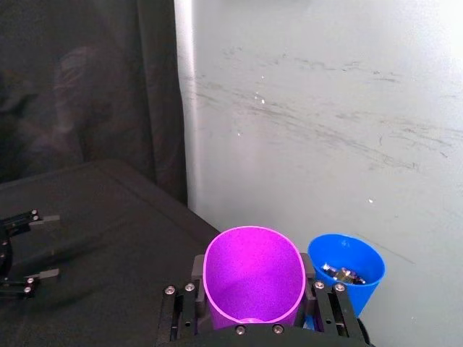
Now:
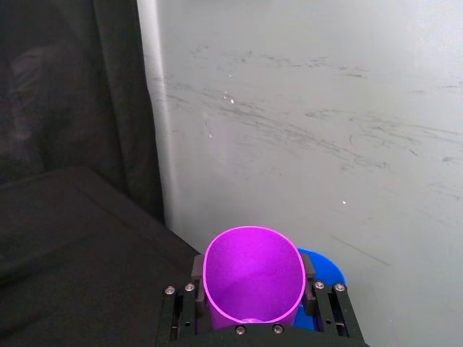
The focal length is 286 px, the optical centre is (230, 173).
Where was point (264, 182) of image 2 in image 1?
[290, 180]
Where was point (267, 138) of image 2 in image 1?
[296, 137]
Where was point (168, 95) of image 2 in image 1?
[198, 94]
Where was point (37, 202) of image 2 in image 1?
[79, 190]
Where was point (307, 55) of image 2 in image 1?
[341, 59]
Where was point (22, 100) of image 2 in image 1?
[67, 95]
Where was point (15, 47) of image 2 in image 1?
[65, 46]
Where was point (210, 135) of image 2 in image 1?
[238, 133]
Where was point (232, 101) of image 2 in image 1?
[263, 101]
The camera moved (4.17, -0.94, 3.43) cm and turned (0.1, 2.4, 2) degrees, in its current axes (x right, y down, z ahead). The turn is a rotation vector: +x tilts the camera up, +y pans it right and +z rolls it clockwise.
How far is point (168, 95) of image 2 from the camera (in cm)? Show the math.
In image 1: (198, 94)
Lens distortion: small
Corrected for the turn = (198, 94) rotated by (-0.1, -2.4, -2) degrees = (183, 95)
Disparity in x = 183 − 168 = 15 px
Pixels from centre = 183 − 230 = -47 px
Depth = (focal length × move right − pixels from centre × move ahead) / disparity = (286 × 4.17 − (-47) × 3.43) / 15 = (1192.62 − (-161.21)) / 15 = 1353.83 / 15 = 90.3 cm
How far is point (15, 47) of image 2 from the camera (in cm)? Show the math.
In image 1: (65, 46)
Lens distortion: small
Corrected for the turn = (65, 46) rotated by (-0.1, -2.4, -2) degrees = (44, 49)
Disparity in x = 44 − 15 = 29 px
Pixels from centre = 44 − 230 = -186 px
Depth = (focal length × move right − pixels from centre × move ahead) / disparity = (286 × 4.17 − (-186) × 3.43) / 29 = (1192.62 − (-637.98)) / 29 = 1830.6 / 29 = 63.1 cm
